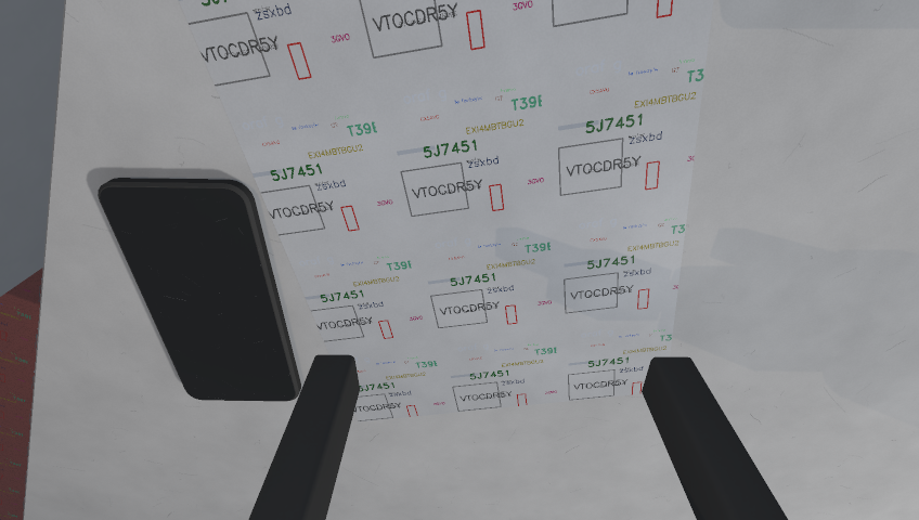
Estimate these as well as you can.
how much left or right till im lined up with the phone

From here, 15.0 cm left.

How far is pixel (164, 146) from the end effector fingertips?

Pixel (164, 146) is 19.3 cm away.

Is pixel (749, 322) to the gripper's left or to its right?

Right!

